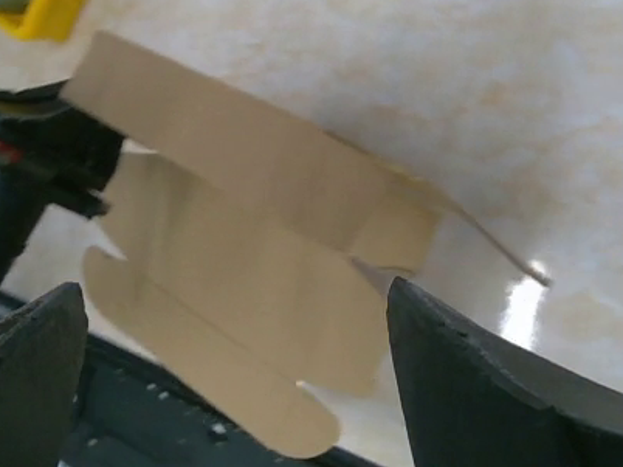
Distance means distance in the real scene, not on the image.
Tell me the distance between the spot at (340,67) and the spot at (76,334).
Roughly 16.0 inches.
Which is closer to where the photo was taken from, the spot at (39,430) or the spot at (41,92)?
The spot at (39,430) is closer.
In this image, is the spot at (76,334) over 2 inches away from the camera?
Yes
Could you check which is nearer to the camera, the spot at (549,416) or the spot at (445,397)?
Pretty sure it's the spot at (549,416).
